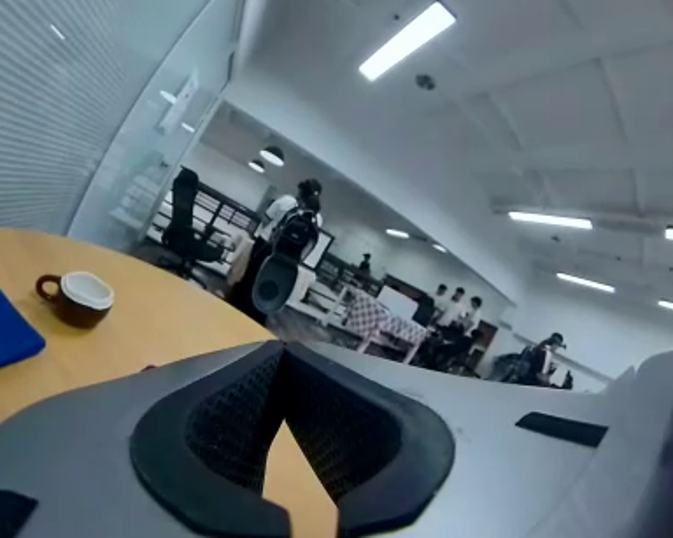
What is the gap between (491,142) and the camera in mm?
3786

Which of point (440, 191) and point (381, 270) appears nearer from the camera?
point (440, 191)

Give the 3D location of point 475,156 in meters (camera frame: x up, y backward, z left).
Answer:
(1.855, -4.325, -2.539)

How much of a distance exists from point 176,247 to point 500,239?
6396 mm

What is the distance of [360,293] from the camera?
12.260ft

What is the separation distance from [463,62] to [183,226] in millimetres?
3715

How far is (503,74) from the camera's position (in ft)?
8.128

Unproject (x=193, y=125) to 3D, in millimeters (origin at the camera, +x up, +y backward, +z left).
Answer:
(1486, -2221, 1464)

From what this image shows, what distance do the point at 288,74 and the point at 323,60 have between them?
0.639m

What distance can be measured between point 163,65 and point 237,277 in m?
1.976

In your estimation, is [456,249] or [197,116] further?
[456,249]

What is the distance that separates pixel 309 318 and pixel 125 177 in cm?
331.8

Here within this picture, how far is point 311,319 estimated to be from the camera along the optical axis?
4111 millimetres

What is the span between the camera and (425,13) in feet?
4.528

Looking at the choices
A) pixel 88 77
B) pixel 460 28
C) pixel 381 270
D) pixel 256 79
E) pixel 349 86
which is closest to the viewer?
pixel 88 77

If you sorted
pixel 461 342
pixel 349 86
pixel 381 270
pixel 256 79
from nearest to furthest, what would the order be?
pixel 256 79 → pixel 349 86 → pixel 461 342 → pixel 381 270

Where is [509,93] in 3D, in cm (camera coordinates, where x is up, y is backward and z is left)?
(204.4, -272.8, -230.8)

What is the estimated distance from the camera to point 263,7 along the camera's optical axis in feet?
5.565

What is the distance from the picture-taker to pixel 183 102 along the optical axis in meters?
1.489

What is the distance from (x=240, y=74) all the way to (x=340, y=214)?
3352mm

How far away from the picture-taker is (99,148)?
803 mm

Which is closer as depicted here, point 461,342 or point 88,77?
point 88,77

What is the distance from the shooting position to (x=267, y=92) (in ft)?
9.666
